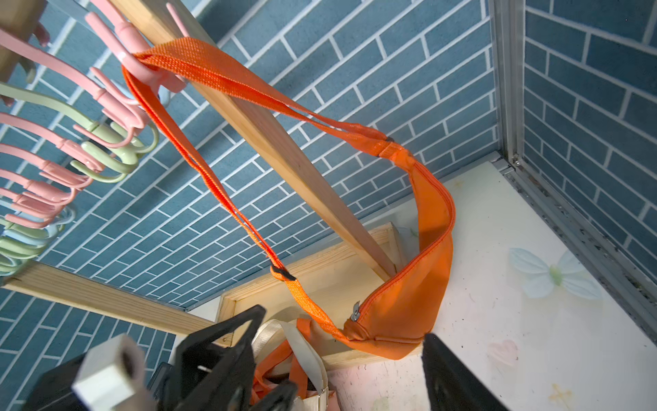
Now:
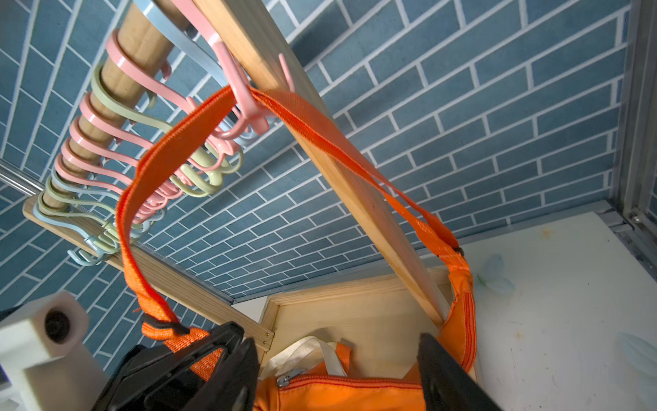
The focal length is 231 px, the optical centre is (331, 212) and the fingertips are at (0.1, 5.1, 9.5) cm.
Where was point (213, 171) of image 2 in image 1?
[124, 149]
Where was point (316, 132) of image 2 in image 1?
[218, 74]
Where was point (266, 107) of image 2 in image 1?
[161, 68]
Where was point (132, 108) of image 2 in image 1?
[9, 83]
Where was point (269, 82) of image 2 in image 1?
[165, 38]
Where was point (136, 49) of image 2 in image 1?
out of view
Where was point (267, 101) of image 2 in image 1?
[158, 60]
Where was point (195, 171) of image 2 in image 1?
[101, 149]
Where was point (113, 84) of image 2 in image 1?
out of view
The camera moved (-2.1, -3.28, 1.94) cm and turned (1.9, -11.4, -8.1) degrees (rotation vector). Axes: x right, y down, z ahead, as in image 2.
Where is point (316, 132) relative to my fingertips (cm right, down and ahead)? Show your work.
Match in image 1: (218, 74)
Lens distortion: small, but non-square pixels can throw off triangulation
Depth by eye ≈ 14.7 cm
Right of the camera ≈ -0.9 cm
Down from the camera ≈ -4.8 cm
Offset = (right, down, depth) - fingertips = (-0.9, -4.8, 14.7) - (0.1, 5.1, 9.5) = (-1.0, -9.9, 5.2) cm
Would the fingertips close on that exact spot? no
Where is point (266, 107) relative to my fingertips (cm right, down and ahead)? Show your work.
Match in image 1: (161, 68)
Lens distortion: small
Corrected for the turn = (161, 68) rotated by (-1.9, 11.4, 8.1) degrees = (244, 76)
Parallax in y = 76 - 107 = -31 px
Pixels from centre = 76 - 212 = -136 px
Depth = (focal length * move down - pixels from centre * move ahead) / parallax = (231 * (-3.28) - (-136) * 1.94) / (-31) = (-757.68 - (-263.84)) / (-31) = -493.84 / (-31) = 15.9 cm
Right of the camera ≈ -4.5 cm
Down from the camera ≈ -6.8 cm
Offset = (right, down, depth) - fingertips = (-4.5, -6.8, 15.9) - (0.1, 5.1, 9.5) = (-4.6, -11.9, 6.4) cm
Would the fingertips close on that exact spot? no
